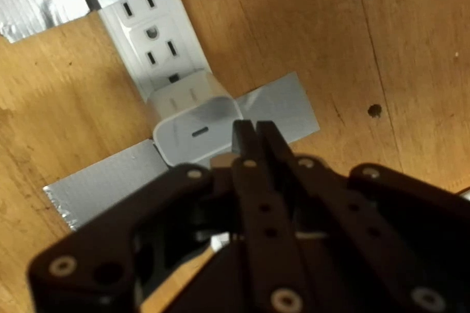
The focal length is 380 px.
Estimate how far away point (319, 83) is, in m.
0.254
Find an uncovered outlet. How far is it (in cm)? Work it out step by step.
Location: (147, 21)
Opposite edges: (120, 55), (191, 24)
Size in the image = √((191 - 120)² + (55 - 24)²) = 77 px
Physical size ≈ 4.2 cm
Depth = focal length · physical size / size in the image = 380 · 4.2 / 77 = 20.7 cm
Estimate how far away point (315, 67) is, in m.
0.250
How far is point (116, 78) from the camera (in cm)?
23.9
